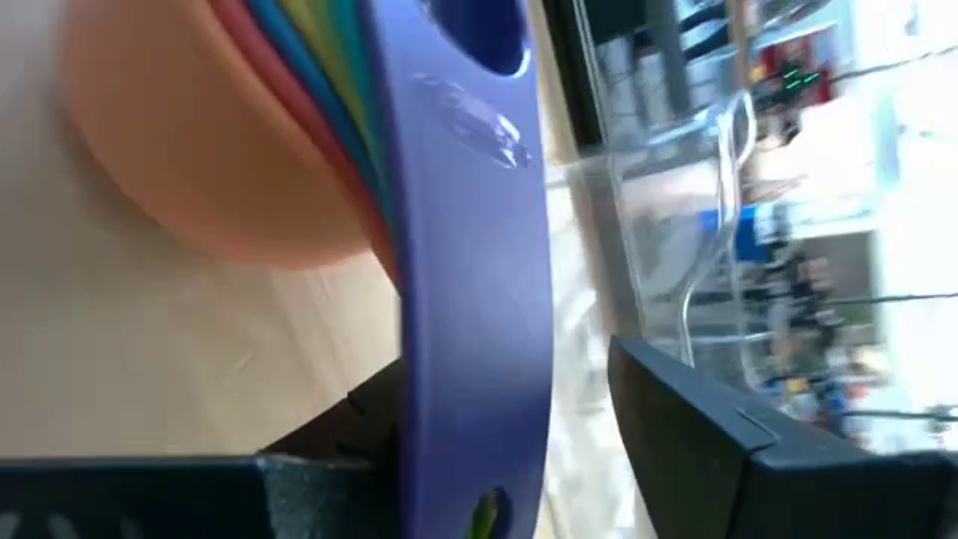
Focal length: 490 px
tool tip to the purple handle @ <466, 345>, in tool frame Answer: Left: 1.3 cm, up: 2.5 cm and back: 4.1 cm.
